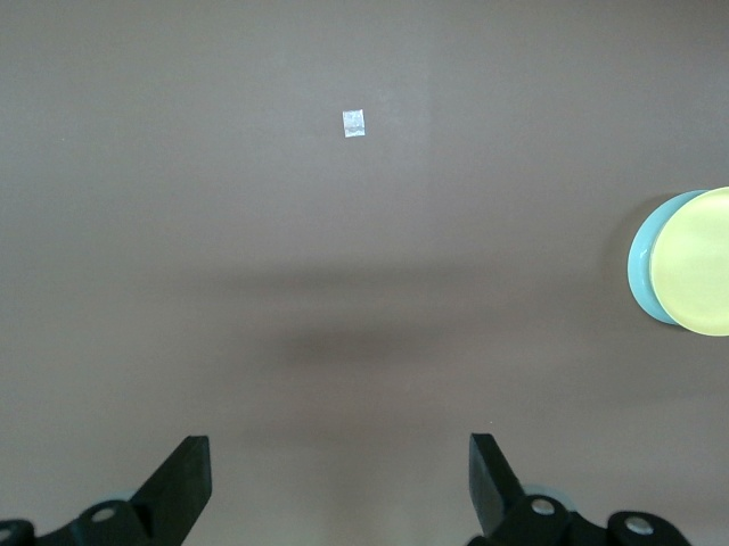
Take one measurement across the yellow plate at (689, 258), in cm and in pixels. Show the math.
Actual span ≈ 16.4 cm
Opposite edges: (689, 201), (689, 329)
Apparent span = 329 − 201 = 128 px
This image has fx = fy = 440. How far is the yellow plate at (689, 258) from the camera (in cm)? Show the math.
Depth = focal length × actual span ÷ apparent span = 440 × 16.4 ÷ 128 = 56.4 cm
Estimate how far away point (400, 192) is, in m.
0.544
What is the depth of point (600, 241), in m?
0.569
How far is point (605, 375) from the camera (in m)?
0.613
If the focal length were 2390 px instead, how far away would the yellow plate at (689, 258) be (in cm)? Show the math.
Depth = focal length × actual span ÷ apparent span = 2390 × 16.4 ÷ 128 = 306.2 cm
